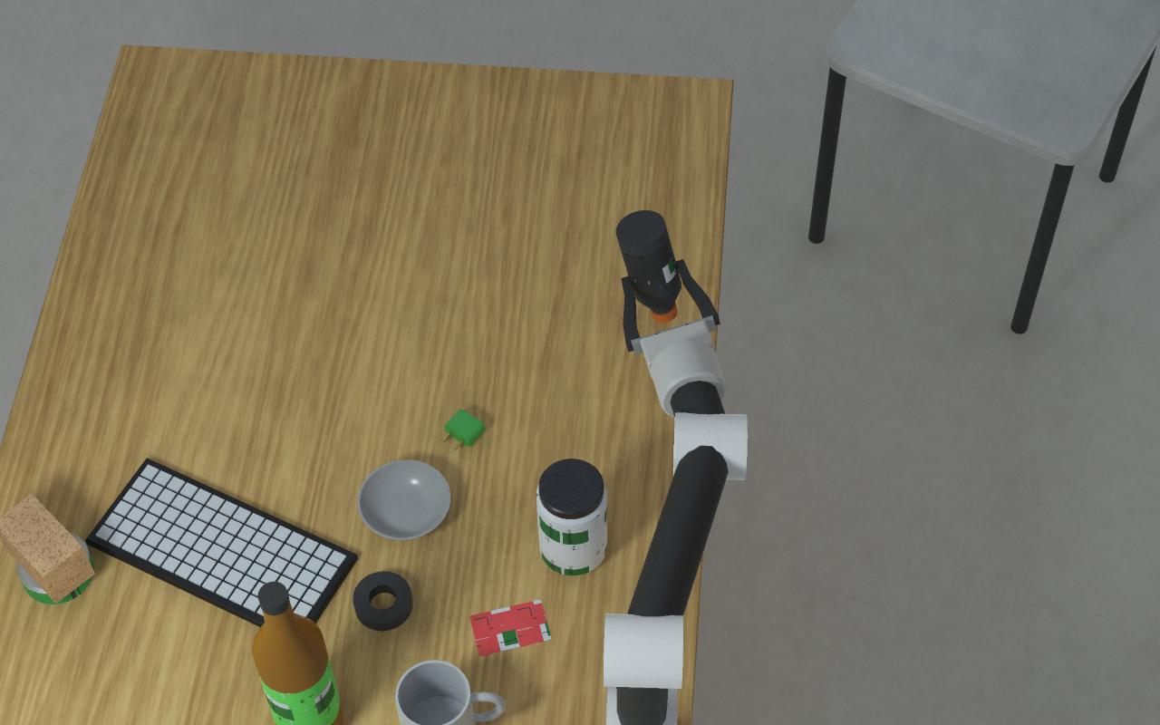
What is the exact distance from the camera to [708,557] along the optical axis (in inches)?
122.87

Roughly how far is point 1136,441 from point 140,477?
5.363 feet

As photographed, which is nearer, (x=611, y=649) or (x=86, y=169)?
(x=611, y=649)

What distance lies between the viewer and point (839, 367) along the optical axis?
10.897ft

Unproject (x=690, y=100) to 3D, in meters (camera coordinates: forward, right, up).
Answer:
(2.799, 0.154, 0.366)

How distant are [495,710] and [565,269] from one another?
2.137ft

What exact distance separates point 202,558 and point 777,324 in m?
1.297

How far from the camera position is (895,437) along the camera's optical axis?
10.637 feet

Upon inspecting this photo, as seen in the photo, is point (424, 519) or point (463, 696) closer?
point (463, 696)

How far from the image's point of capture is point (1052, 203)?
3074 mm

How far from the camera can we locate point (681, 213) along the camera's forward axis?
105.67 inches

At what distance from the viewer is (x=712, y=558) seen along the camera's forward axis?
3120 mm

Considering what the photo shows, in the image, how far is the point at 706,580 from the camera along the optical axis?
10.165 feet

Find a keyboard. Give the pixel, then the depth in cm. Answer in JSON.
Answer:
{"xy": [217, 546], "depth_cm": 238.4}

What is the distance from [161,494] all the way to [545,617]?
49.2 cm

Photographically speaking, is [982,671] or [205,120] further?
[982,671]

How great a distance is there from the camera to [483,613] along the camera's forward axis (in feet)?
7.697

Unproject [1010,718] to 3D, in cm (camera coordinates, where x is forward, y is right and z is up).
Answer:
(296.0, 63.5, -52.4)
